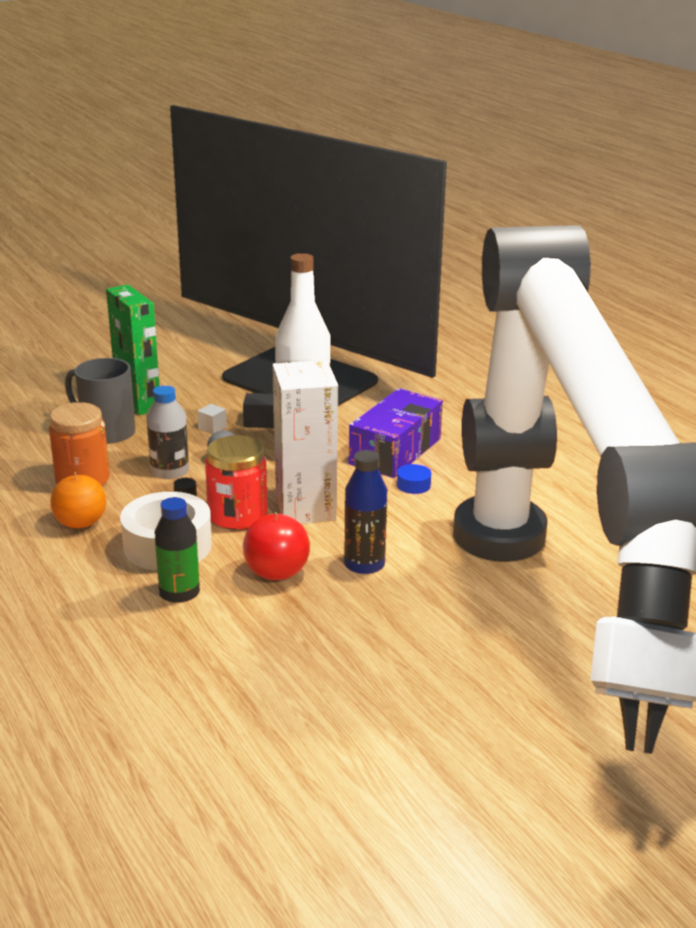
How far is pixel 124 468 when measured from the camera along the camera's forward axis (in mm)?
1701

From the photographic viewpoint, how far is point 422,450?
5.722ft

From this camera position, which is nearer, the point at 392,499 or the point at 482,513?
the point at 482,513

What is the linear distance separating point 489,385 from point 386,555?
0.854 feet

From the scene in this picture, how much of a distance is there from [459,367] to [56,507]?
0.78 m

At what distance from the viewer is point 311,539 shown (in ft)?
5.07

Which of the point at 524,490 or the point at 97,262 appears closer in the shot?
the point at 524,490

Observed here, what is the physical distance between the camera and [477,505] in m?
1.51

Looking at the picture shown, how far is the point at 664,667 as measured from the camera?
105.1cm

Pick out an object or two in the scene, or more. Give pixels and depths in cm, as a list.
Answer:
- box [305, 440]: 151.8 cm
- cylinder [414, 478]: 164.2 cm

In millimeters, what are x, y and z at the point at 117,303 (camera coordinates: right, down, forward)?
(-348, -243, 1799)

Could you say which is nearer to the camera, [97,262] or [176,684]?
[176,684]

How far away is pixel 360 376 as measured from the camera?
195.7 centimetres

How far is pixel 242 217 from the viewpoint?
1.90 m

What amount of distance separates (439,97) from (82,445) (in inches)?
102.42

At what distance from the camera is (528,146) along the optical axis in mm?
3310

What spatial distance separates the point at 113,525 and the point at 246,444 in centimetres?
20.6

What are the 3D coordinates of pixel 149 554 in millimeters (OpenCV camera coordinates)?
(-245, 111, 1468)
